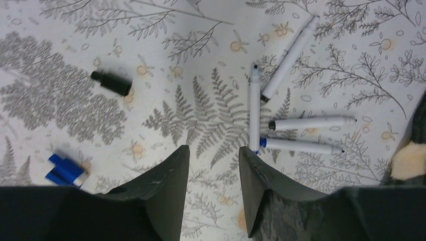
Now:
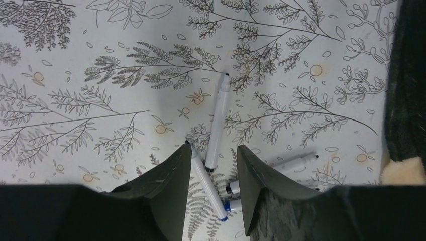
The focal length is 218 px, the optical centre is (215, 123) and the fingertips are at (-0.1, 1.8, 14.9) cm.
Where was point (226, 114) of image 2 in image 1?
[298, 55]
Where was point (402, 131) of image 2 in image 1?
out of view
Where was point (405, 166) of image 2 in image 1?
[420, 150]
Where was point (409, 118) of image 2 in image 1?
out of view
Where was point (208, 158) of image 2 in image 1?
[267, 89]
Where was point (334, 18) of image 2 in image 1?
[419, 3]
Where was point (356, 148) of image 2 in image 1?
[386, 126]
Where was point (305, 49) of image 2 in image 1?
[386, 22]
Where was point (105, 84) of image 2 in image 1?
out of view
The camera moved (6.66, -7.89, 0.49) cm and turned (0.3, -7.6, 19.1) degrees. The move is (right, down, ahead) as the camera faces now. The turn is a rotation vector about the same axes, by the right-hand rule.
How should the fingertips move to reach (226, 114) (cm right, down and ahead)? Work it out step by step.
Same point in image 1: (298, 55)
Lens distortion: small
Without the rotation = (298, 55) rotated by (-0.3, 7.6, -19.1) degrees = (303, 23)
Shift in y = 23 - 114 = -91 px
Pixels from centre = 23 - 123 = -100 px
Depth = (focal length * move down - pixels from centre * move ahead) / shift = (218 * (-7.89) - (-100) * 0.49) / (-91) = (-1720.02 - (-49)) / (-91) = -1671.02 / (-91) = 18.4 cm
Right of the camera = (x - centre x) * depth / focal length = (226 - 215) * 18.4 / 218 = 0.9 cm
Down from the camera = (y - centre y) * depth / focal length = (114 - 123) * 18.4 / 218 = -0.8 cm
Offset = (right, down, depth) - fingertips = (0.9, -0.8, 18.4) - (-0.1, 1.8, 14.9) = (1.0, -2.6, 3.5) cm
Between the fingers? no
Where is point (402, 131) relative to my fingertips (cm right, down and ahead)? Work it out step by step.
Same point in image 1: out of view, so can't triangulate
Depth by eye: about 17.3 cm
Right of the camera: about 15.1 cm
Down from the camera: about 0.7 cm
Offset = (right, down, depth) - fingertips = (15.1, 0.7, 17.3) - (-0.1, 1.8, 14.9) = (15.2, -1.1, 2.4) cm
Between the fingers? no
